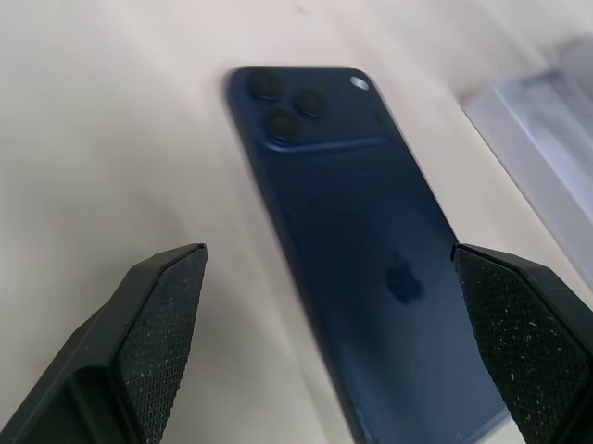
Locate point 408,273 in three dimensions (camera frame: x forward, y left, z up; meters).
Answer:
(0.140, -0.043, -0.019)

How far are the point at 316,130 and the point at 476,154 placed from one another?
10.5 cm

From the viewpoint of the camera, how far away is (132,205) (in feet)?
0.398

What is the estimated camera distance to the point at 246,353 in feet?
0.373

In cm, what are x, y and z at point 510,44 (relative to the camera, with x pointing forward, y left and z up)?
(27.4, -16.3, 13.6)

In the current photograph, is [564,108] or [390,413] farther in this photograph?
[564,108]

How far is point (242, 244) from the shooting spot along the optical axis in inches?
5.12

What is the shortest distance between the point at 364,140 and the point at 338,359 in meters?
0.095

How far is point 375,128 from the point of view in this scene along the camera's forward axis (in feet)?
0.558

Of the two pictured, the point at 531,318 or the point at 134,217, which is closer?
the point at 531,318

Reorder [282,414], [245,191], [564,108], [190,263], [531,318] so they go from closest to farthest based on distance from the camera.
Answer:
1. [531,318]
2. [190,263]
3. [282,414]
4. [245,191]
5. [564,108]

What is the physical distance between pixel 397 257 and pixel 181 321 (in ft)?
0.291

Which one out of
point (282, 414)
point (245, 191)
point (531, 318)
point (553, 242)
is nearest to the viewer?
point (531, 318)

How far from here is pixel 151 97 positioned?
0.141 m

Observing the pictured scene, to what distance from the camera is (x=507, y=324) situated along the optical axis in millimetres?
76

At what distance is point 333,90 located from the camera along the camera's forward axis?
169 millimetres

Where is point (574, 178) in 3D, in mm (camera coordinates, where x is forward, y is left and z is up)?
(229, -176, 29)

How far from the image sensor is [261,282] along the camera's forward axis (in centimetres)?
12.6

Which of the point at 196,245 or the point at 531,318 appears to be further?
the point at 196,245

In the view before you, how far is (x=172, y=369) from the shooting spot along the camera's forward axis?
0.250 feet

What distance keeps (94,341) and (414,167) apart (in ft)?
0.488

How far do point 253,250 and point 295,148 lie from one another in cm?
4.5
